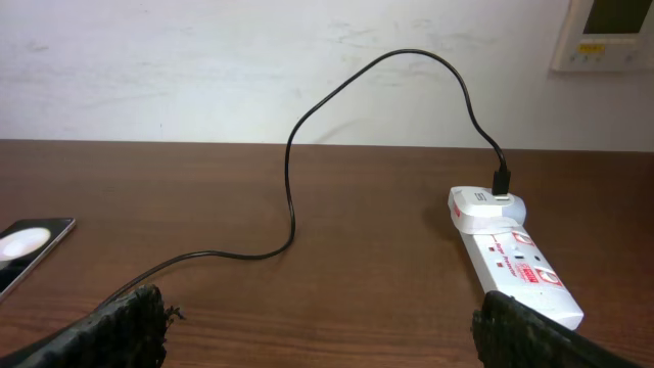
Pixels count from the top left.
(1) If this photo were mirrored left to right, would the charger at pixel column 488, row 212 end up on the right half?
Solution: no
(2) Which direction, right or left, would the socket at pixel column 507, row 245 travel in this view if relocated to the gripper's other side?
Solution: left
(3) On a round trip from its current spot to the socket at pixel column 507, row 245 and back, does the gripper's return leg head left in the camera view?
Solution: yes
